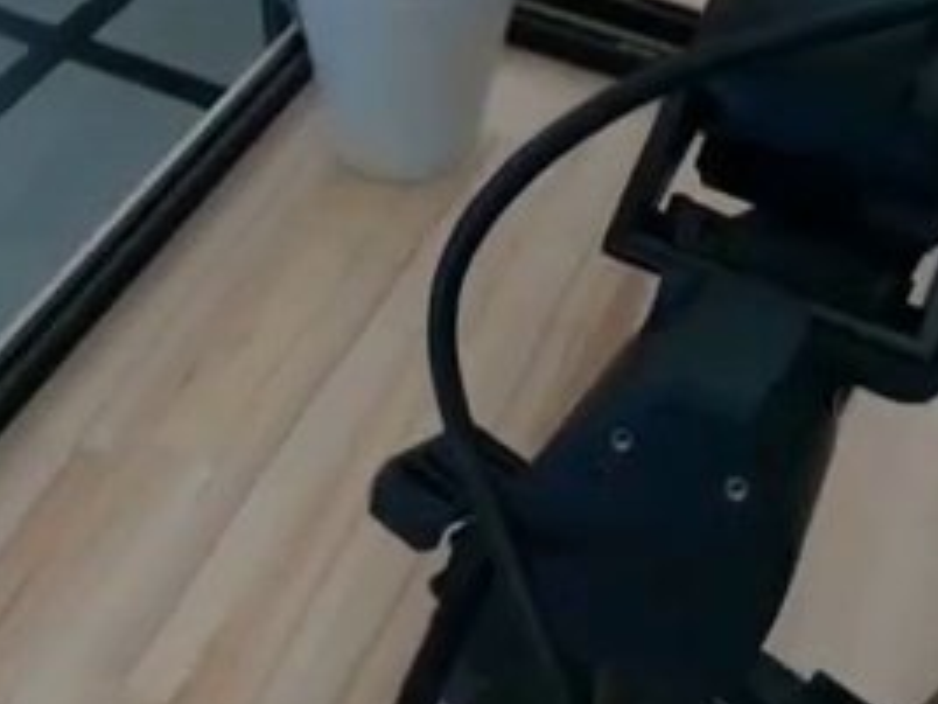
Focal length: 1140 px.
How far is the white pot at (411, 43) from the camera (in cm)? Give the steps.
True size ≈ 11.0 cm
Edges: (306, 33), (505, 33)
Apparent size = 505 − 306 = 199 px
Distance = focal length × true size ÷ apparent size = 1140 × 11.0 ÷ 199 = 63.0 cm
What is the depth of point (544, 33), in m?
0.776
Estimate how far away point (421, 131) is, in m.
0.663
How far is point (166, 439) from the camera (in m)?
0.581
